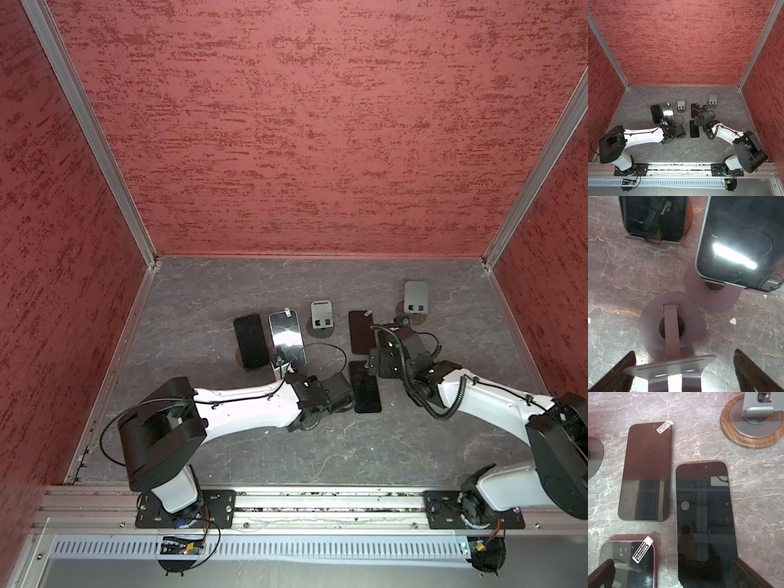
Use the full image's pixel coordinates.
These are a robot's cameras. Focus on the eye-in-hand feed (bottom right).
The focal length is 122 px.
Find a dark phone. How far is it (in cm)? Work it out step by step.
Position in the image: (704, 526)
Endpoints: (676, 527), (734, 526)
Apparent span = √((734 − 676)² + (527 − 526)²) = 58 px
Real span ≈ 6.9 cm
Depth = focal length × real span / apparent span = 122 × 6.9 / 58 = 14.5 cm
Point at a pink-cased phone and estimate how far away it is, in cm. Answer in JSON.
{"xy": [631, 570], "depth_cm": 14.4}
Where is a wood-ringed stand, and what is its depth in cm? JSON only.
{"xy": [755, 435], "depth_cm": 17.2}
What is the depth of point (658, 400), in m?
0.222
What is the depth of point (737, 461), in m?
0.175
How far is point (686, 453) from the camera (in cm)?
18.9
